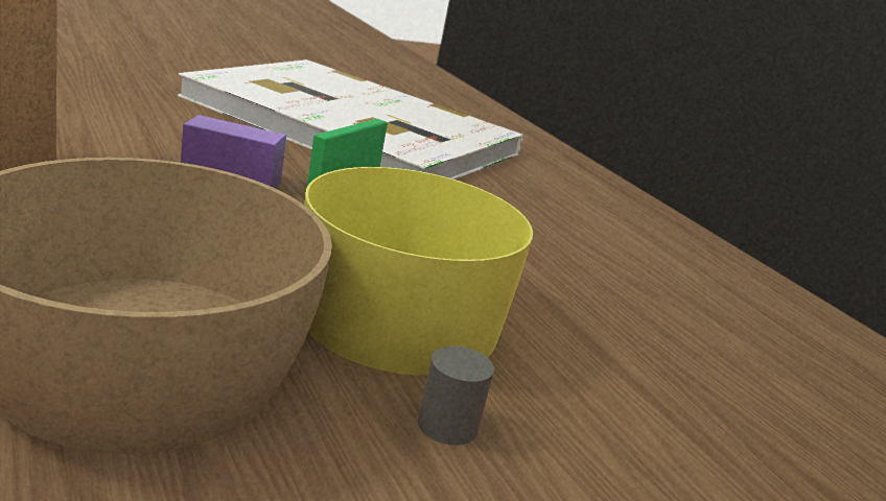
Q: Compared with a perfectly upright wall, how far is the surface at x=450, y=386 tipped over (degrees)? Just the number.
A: 0
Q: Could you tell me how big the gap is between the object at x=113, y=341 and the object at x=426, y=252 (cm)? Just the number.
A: 0.4
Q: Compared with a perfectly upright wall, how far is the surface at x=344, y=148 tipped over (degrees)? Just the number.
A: 0
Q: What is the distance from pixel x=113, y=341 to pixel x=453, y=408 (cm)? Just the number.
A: 11.8
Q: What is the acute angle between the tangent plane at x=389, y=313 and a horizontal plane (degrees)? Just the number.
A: 86
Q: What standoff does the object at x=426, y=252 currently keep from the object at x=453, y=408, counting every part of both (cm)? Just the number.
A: 1.9
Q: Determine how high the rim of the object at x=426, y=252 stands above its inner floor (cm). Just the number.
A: 5.2
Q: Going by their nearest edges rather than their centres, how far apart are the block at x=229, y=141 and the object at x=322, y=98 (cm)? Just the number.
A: 6.9
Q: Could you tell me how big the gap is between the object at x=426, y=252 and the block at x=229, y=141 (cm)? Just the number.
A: 9.6
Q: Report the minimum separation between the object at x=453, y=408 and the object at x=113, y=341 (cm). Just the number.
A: 4.5
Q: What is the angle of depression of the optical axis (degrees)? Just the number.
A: 24
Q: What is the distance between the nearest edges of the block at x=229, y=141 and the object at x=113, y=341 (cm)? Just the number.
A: 12.7
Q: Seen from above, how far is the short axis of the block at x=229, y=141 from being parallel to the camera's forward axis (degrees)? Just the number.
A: 7
